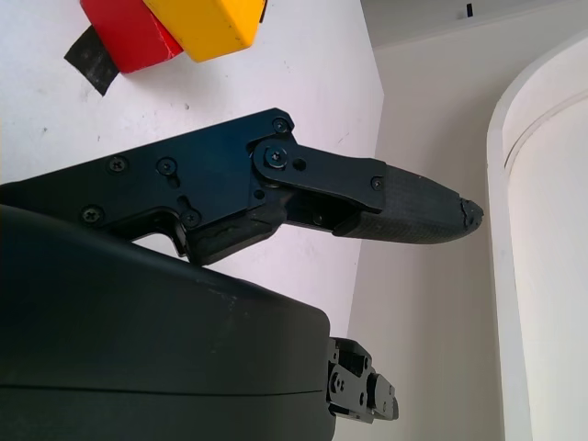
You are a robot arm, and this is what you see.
### Could you check if the spot at pixel (183, 188) is closer to the camera than 4cm? Yes or no?
No.

### Let me know the depth of the spot at pixel (503, 106).
66.9cm.

### Hey, which is nearer the camera, the spot at pixel (250, 169) or the spot at pixel (563, 154)?
The spot at pixel (250, 169).

### I want to know how far the spot at pixel (261, 51) is from the camera.
39.0cm.

### Nearer to camera: the spot at pixel (155, 130), or the spot at pixel (436, 319)?
The spot at pixel (155, 130).

### Estimate the distance that separates the spot at pixel (436, 319) and the spot at pixel (250, 169).
62.9cm.

### The spot at pixel (155, 130) is how far from the spot at pixel (261, 51)?
17.6cm.

